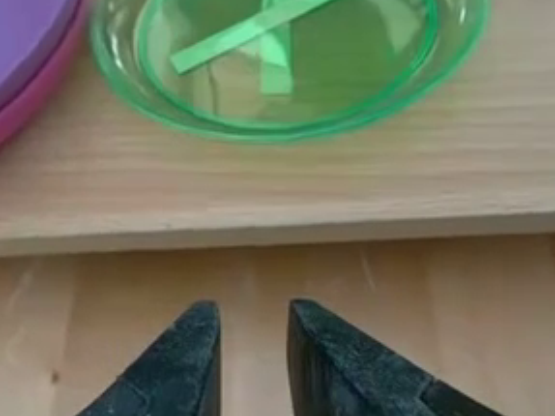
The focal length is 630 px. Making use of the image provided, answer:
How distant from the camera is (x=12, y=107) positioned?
0.217m

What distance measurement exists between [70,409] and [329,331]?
0.163m

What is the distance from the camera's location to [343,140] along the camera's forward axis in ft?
0.753

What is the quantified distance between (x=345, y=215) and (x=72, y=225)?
95mm

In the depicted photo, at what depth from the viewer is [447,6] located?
0.867 ft

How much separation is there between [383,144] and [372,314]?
0.062 metres

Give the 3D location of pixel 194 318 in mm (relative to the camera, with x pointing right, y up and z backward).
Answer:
(-13, -17, -96)

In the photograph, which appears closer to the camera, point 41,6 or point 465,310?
point 465,310

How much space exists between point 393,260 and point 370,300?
20mm

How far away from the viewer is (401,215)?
0.688 feet

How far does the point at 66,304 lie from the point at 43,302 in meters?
0.010

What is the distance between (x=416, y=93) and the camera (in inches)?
9.06

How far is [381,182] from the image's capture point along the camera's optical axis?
0.217 m

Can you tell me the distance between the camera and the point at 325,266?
0.249 m

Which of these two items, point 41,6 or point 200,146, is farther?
point 41,6

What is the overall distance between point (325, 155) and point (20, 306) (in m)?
0.138

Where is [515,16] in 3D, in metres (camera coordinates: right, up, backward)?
(0.092, 0.074, -0.259)

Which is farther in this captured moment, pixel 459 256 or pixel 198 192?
pixel 459 256

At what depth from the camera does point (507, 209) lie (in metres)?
0.208

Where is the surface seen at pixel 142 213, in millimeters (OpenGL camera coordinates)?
(-48, -2, -217)

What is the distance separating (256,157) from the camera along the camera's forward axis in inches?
8.97
